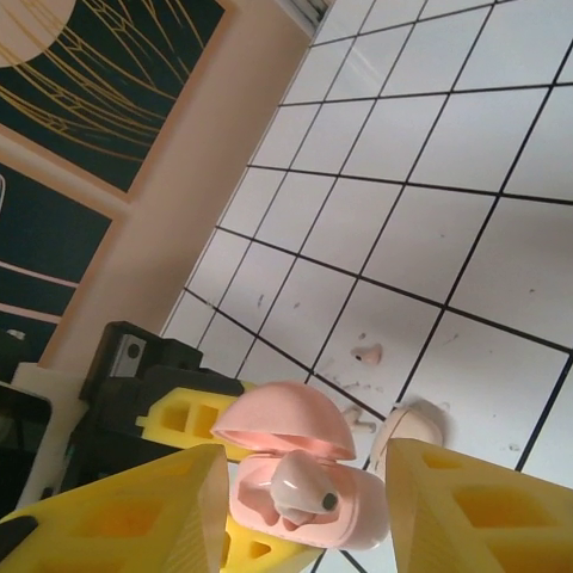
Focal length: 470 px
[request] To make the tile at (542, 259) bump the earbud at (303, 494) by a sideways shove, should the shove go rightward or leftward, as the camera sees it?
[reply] Leftward.
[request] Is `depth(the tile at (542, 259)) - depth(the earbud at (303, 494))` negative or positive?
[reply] Positive.
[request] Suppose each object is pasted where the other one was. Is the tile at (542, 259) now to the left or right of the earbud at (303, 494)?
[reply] Left.
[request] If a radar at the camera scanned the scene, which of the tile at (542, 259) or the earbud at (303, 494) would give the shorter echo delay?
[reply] The earbud.
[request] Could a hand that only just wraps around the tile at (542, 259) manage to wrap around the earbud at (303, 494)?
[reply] Yes.
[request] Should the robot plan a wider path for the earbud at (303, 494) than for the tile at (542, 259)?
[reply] No.
